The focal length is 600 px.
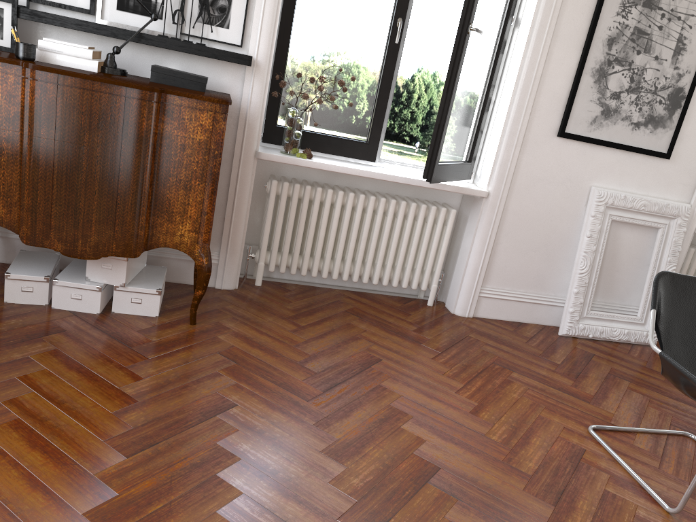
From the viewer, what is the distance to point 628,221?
4.27 m

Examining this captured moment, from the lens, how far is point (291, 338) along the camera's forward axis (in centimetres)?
337

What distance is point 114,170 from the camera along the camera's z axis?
286cm

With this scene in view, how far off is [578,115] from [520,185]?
57cm

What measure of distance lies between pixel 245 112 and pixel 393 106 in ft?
12.6

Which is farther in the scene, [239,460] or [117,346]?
[117,346]

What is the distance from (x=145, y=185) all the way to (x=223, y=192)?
2.64ft

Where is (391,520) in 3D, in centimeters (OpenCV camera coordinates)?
(15, 86, 211)

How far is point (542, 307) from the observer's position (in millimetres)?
4422

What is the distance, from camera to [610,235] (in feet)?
14.2

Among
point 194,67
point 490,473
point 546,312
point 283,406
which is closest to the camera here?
point 490,473

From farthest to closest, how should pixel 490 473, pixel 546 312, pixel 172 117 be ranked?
pixel 546 312 > pixel 172 117 > pixel 490 473

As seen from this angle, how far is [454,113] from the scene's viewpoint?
143 inches

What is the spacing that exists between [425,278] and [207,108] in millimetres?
2031

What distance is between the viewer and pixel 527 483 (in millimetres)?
2486

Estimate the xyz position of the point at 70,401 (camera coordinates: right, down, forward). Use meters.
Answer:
(-1.10, 0.50, 2.39)

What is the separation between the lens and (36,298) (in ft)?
10.2

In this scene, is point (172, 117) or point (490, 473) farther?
point (172, 117)

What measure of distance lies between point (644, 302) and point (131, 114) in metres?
3.70

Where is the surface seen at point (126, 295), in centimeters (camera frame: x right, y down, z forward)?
(-118, 11, 321)

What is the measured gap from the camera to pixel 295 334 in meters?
3.42

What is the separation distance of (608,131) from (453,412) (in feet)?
7.63
